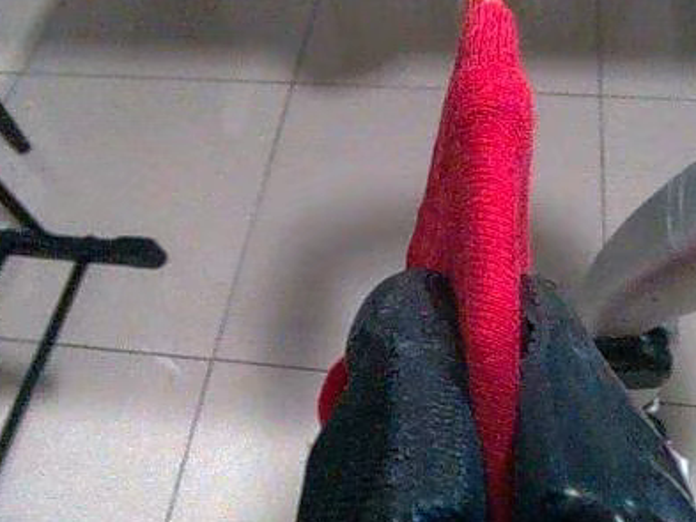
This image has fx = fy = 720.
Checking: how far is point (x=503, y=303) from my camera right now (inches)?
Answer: 2.8
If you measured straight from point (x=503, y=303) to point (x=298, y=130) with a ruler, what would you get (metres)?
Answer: 1.196
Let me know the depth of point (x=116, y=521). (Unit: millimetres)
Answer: 949
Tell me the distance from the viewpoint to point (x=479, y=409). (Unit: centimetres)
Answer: 6.6
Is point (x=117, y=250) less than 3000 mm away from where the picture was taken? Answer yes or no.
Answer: yes
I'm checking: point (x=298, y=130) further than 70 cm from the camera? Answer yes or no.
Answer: yes
